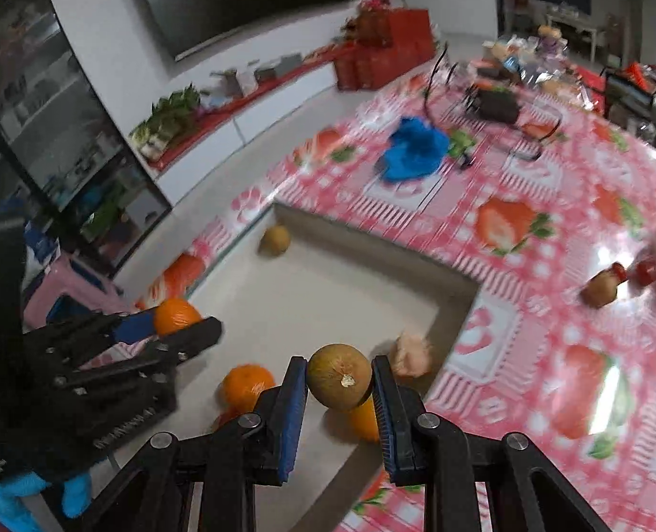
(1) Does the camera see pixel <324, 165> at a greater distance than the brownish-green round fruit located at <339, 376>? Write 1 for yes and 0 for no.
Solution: 1
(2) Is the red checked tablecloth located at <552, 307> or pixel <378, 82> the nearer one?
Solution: The red checked tablecloth located at <552, 307>
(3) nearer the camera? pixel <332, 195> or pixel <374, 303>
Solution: Pixel <374, 303>
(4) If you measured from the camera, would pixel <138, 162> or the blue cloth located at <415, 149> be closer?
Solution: The blue cloth located at <415, 149>
